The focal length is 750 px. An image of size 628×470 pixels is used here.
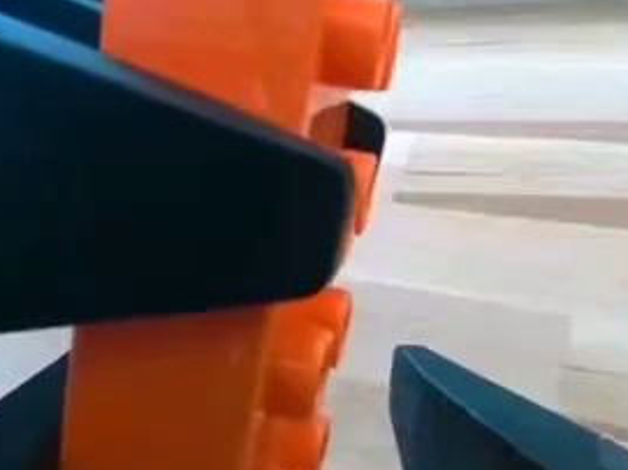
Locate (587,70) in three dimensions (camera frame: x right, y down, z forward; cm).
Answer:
(13.2, -8.1, 40.1)

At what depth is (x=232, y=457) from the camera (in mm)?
77

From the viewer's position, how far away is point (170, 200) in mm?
67

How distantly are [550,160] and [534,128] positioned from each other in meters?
0.021

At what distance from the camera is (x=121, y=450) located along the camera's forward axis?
7.6 centimetres

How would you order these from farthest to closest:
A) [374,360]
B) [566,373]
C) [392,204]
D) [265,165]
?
[392,204]
[374,360]
[566,373]
[265,165]

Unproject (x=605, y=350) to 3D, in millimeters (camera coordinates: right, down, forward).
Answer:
(114, 47, 323)

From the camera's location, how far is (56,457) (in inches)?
2.96

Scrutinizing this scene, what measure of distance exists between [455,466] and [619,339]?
25.7cm

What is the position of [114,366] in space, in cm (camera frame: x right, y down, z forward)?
(-2.1, 1.4, 7.5)

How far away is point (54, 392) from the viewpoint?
8.4cm

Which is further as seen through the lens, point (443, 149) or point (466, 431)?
point (443, 149)

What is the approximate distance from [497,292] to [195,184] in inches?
11.69

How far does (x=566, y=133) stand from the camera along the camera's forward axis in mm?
385

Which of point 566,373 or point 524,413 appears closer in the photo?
point 524,413

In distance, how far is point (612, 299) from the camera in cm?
33.4

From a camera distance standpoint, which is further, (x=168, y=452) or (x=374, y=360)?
(x=374, y=360)

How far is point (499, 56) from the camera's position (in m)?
0.422

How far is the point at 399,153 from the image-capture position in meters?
0.407

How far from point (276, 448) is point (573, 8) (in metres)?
0.397

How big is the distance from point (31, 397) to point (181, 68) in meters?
0.042

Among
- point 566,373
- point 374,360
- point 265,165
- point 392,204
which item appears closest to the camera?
point 265,165
